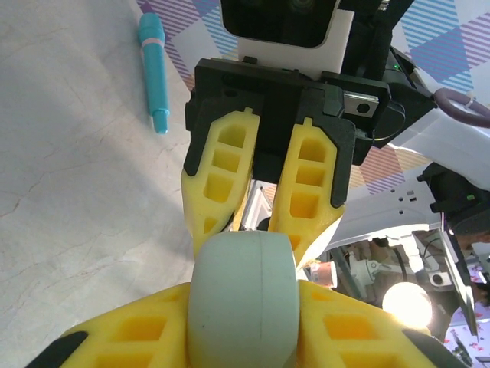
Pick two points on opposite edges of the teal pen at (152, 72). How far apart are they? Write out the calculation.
True size: about 3.3 cm
Opposite edges: (145, 73), (165, 72)
Size in pixels = sqrt((165 - 145)^2 + (73 - 72)^2) = 20 px
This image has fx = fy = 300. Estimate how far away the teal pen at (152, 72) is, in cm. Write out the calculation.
Depth = focal length * true size / size in pixels = 300 * 3.3 / 20 = 49.5 cm
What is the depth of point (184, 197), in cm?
12.0
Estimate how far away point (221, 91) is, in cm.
14.6
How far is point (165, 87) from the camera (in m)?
0.506
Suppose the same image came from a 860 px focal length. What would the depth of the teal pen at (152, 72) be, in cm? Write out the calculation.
Depth = focal length * true size / size in pixels = 860 * 3.3 / 20 = 141.9 cm
